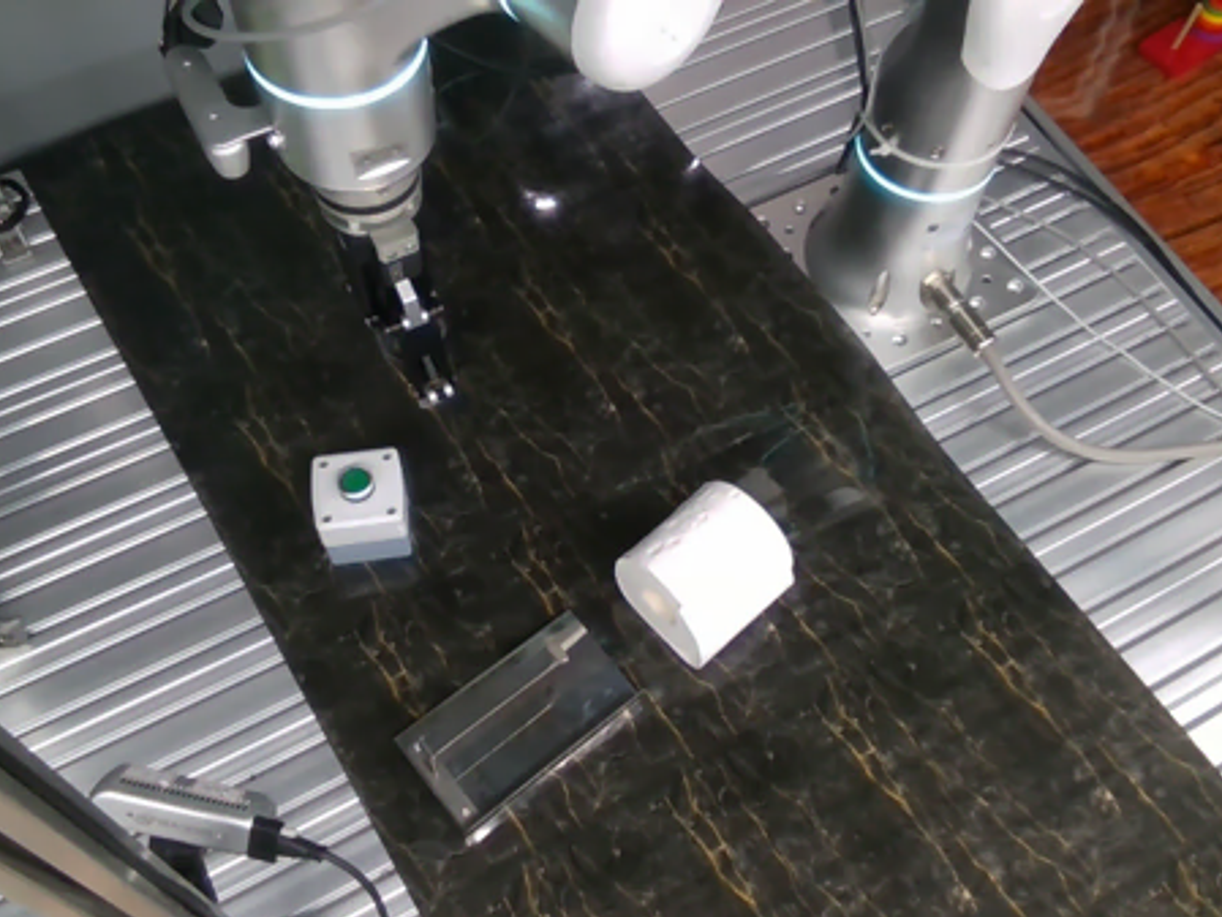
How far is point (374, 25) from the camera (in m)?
0.644
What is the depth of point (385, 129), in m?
0.707
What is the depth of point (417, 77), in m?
0.717
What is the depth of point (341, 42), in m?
0.643
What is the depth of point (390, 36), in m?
0.658
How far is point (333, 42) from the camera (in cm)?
64.1
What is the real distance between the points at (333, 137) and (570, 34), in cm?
15.7
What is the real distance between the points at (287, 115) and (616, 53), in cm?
19.6
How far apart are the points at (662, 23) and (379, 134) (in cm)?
17.9
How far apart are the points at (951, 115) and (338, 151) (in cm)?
52.2
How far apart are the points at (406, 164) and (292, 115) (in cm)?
7.4
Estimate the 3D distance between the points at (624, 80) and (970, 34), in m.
0.389
